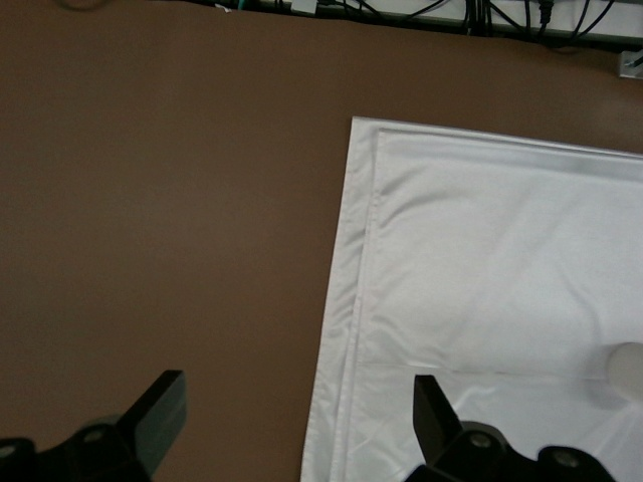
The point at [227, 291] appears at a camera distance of 23.4in.
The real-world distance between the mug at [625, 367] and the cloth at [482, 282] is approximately 8.9in.
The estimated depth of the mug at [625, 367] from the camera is 21.8in.
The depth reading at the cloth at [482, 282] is 23.3in.
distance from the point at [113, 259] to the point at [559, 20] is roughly 30.9in
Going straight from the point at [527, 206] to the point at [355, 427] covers 16.8in.
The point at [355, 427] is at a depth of 23.0in.
